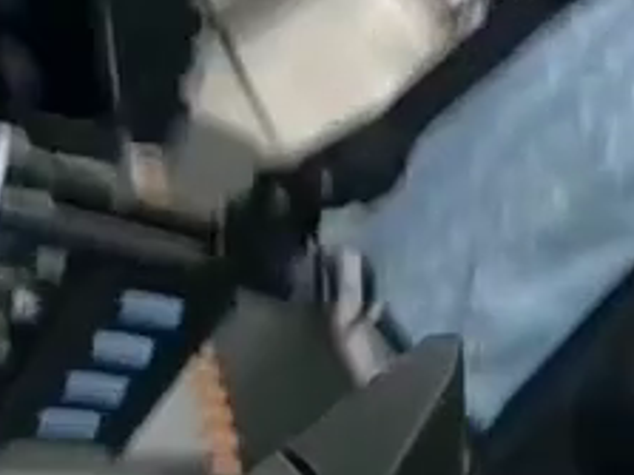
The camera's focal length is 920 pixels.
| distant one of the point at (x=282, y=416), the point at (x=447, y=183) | point at (x=447, y=183) |
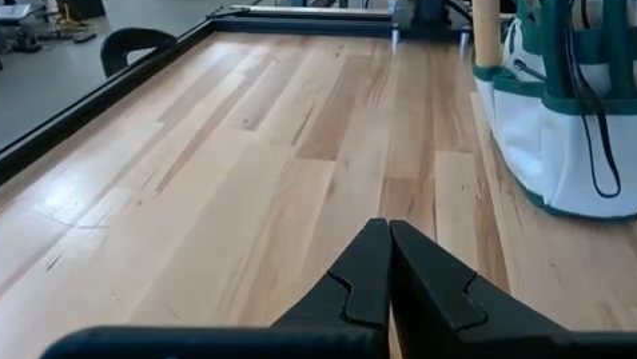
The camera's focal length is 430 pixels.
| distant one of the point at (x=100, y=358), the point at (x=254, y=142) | point at (x=254, y=142) |
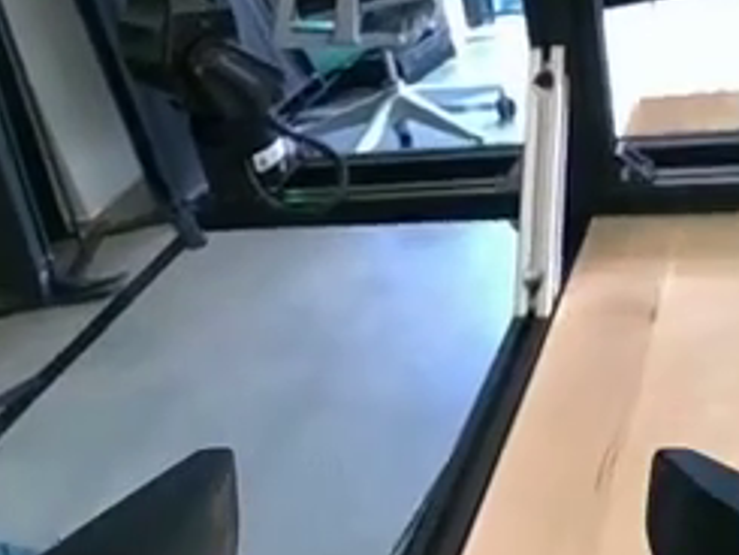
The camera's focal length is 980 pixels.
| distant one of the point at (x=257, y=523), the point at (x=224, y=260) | point at (x=224, y=260) |
